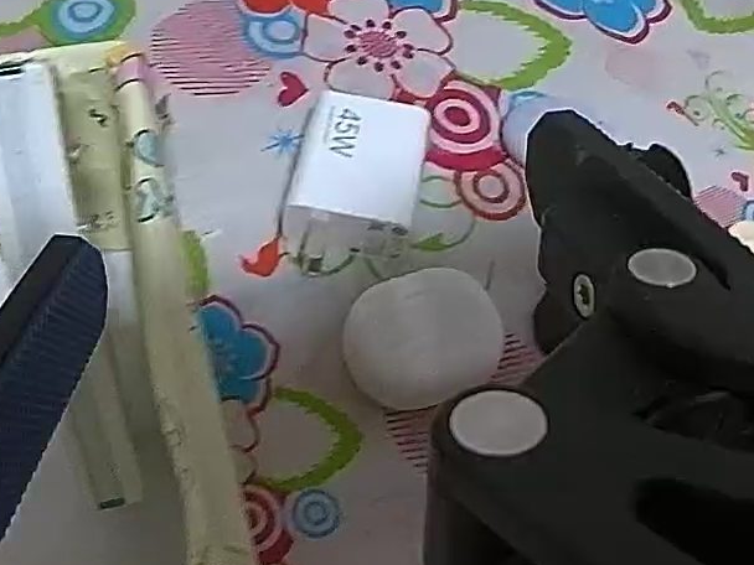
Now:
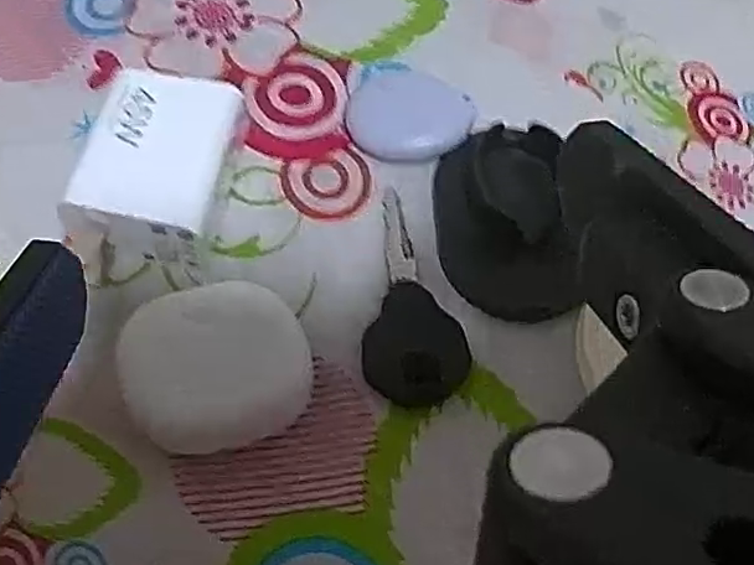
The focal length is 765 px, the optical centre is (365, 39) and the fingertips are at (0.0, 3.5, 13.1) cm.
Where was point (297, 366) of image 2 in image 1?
[493, 337]
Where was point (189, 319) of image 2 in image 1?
[408, 299]
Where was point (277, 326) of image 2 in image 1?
[477, 305]
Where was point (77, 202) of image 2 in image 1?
[305, 204]
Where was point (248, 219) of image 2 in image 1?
[432, 220]
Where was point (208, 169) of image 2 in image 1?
[413, 176]
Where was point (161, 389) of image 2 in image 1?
[386, 358]
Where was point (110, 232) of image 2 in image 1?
[325, 229]
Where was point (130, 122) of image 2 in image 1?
[341, 136]
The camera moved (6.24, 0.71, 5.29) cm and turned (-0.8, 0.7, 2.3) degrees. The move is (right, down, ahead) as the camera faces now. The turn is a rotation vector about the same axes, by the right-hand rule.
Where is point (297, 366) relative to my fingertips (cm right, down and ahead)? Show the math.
In image 1: (493, 337)
Lens distortion: too large to triangulate
Depth by eye ≈ 18.8 cm
Right of the camera ≈ -1.8 cm
Down from the camera ≈ 8.6 cm
Offset = (right, down, depth) − fingertips = (-1.8, 8.6, 18.8) − (0.0, 3.5, 13.1) = (-1.8, 5.1, 5.7) cm
If I closed now, would that point be between the fingertips? no
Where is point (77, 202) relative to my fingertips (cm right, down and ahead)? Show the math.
In image 1: (305, 204)
Lens distortion: too large to triangulate
Depth by eye ≈ 20.8 cm
Right of the camera ≈ -8.4 cm
Down from the camera ≈ 4.8 cm
Offset = (right, down, depth) − fingertips = (-8.4, 4.8, 20.8) − (0.0, 3.5, 13.1) = (-8.4, 1.3, 7.7) cm
If I closed now, would that point be between the fingertips? no
